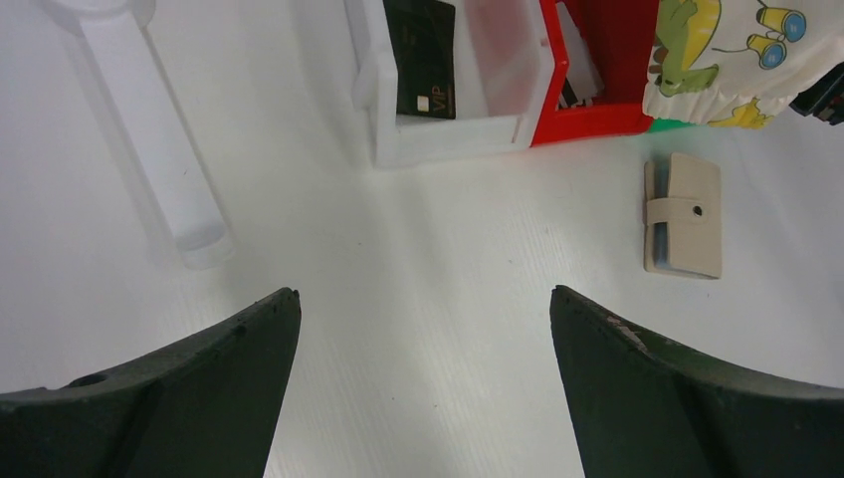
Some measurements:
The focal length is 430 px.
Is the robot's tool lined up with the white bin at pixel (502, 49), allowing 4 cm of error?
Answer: No.
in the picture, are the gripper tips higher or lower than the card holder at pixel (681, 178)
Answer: Lower.
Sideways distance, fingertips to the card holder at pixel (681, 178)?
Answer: Right by 22.7 cm.
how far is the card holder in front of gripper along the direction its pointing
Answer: Roughly 20.1 cm.
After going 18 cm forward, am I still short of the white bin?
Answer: Yes.
